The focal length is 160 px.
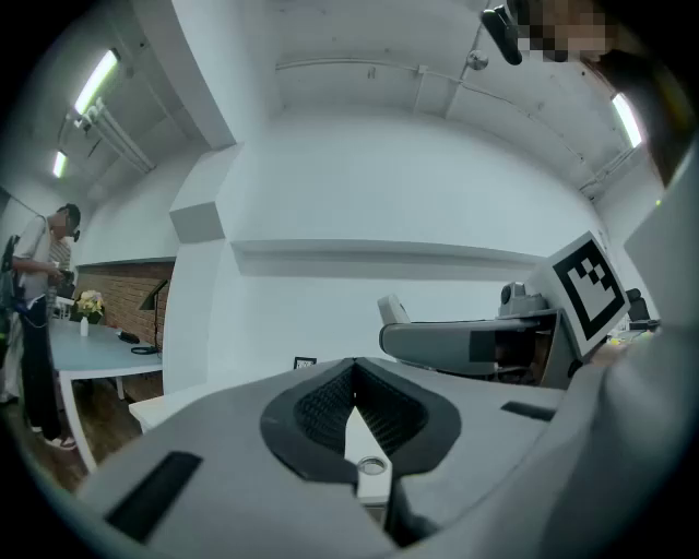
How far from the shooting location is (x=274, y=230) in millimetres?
788

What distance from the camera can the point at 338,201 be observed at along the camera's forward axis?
829mm

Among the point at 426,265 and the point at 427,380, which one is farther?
the point at 426,265

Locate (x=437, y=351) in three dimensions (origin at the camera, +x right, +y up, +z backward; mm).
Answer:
(54, -45, -91)

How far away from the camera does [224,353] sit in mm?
708

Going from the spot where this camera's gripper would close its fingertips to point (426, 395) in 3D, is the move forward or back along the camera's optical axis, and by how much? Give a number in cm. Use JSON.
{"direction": "back", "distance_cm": 5.1}

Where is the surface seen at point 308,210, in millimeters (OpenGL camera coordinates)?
(-221, 361, -816)

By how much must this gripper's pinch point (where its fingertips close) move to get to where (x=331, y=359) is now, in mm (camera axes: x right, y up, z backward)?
(-105, -358, -672)

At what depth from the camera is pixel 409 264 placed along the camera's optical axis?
915mm

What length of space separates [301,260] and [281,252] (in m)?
0.142

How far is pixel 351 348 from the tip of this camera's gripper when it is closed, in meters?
0.751

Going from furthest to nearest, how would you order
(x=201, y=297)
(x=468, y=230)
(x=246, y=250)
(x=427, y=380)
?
(x=246, y=250)
(x=468, y=230)
(x=201, y=297)
(x=427, y=380)

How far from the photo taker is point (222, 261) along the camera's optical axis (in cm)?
73.2

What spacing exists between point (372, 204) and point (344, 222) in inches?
7.30

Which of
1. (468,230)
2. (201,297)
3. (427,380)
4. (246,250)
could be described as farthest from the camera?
(246,250)

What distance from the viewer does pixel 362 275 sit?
35.39 inches

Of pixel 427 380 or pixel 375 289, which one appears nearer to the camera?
pixel 427 380

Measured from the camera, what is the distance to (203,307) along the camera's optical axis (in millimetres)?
655

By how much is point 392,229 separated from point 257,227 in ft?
2.328

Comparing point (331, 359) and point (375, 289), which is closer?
point (331, 359)

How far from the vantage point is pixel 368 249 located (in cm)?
88.2

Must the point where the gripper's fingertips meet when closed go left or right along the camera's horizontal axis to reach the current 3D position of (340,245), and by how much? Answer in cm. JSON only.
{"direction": "left", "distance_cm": 6.2}

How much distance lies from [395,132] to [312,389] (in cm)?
156.4

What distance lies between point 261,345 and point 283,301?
0.888 feet

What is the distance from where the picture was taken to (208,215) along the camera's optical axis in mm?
673

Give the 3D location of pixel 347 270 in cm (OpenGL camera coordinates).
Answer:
(-1.5, 4.7, -90.7)

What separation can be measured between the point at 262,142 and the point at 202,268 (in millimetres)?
1079
